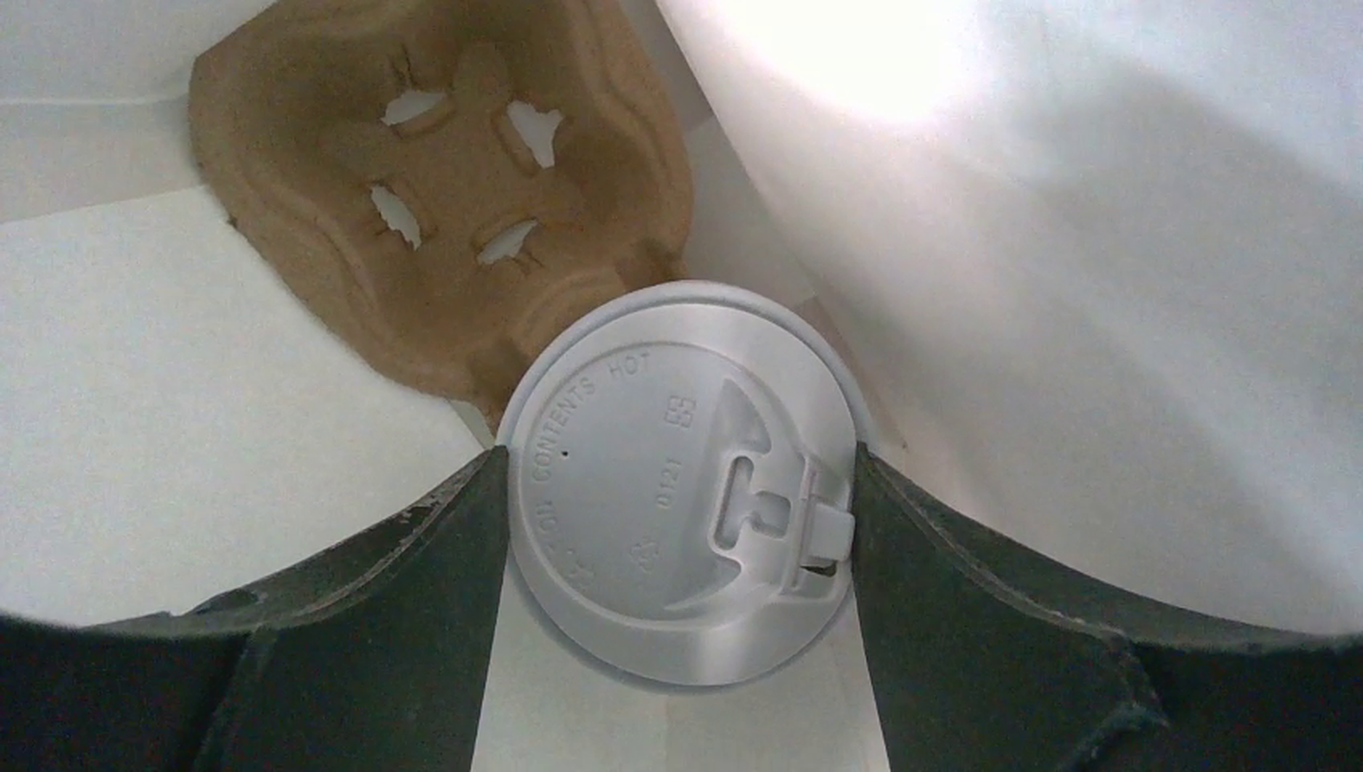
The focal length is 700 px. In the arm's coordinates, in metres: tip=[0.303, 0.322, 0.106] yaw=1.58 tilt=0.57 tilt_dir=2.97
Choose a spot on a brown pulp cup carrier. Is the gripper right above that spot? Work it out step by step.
Brown pulp cup carrier: pixel (447, 320)
Where the gripper would land: (680, 464)
Error right in the picture: about -0.065 m
Error up in the picture: about 0.013 m
Picture right, in the arm's axes = (cos(yaw), sin(yaw)) = (cos(1.58), sin(1.58)) = (-0.009, 1.000)
Picture up, in the arm's axes = (-sin(yaw), cos(yaw)) = (-1.000, -0.009)
Move = error right * picture right + error up * picture up = -0.065 * (-0.009, 1.000) + 0.013 * (-1.000, -0.009) = (-0.012, -0.065) m
New position = tip + move = (0.303, 0.322) + (-0.012, -0.065) = (0.291, 0.257) m
Length of the move = sqrt((-0.012)^2 + (-0.065)^2) = 0.066 m
Lined up (within 0.02 m)? 0.066 >= 0.02, so no
